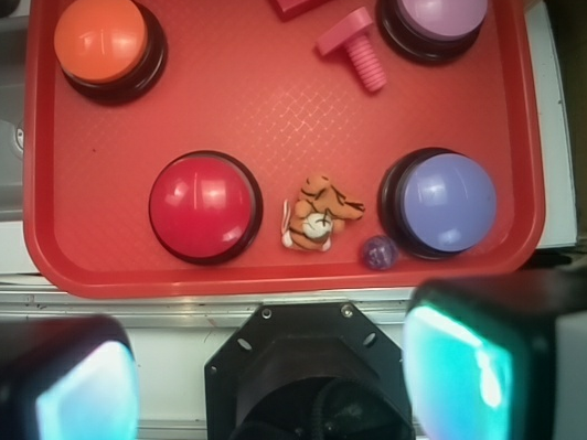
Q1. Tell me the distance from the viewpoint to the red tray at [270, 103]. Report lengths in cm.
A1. 28.2 cm.

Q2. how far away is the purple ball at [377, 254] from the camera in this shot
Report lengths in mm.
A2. 263 mm.

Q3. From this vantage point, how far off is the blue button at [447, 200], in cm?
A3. 25.6 cm.

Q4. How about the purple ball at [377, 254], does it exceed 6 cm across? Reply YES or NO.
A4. NO.

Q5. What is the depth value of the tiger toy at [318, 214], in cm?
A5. 25.5 cm.

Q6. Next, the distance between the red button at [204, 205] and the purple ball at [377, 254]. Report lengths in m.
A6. 0.128 m.

